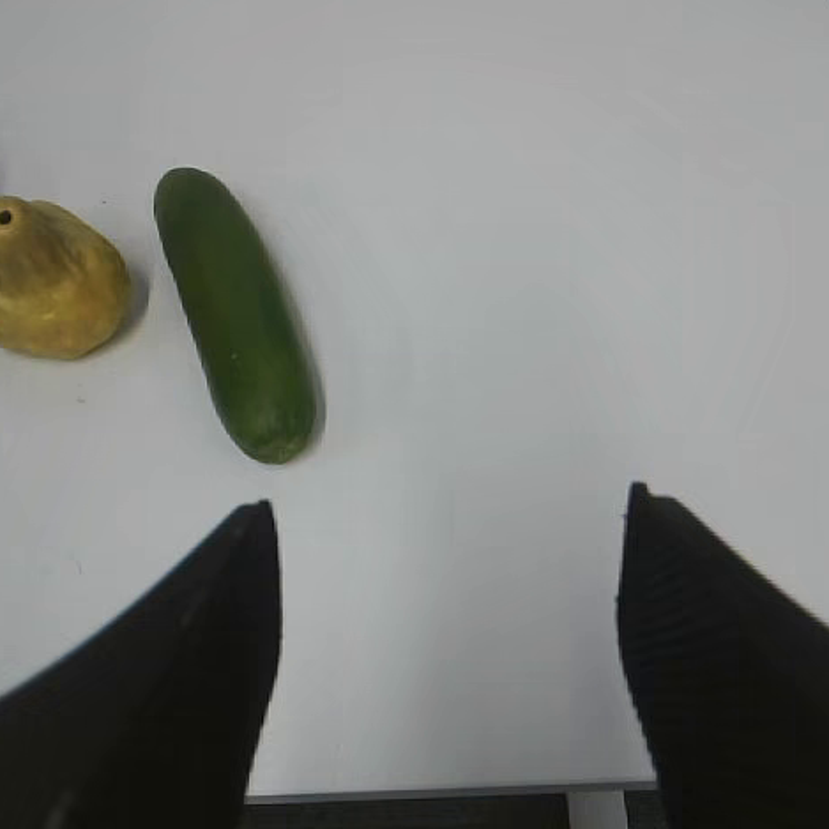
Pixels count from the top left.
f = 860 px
Which direction, left or right, in the image should the pear be carried to place it onto the cucumber?
Answer: Right
Suppose something hits the pear on the side next to the cucumber. Does the pear move left or right in the image?
Answer: Left
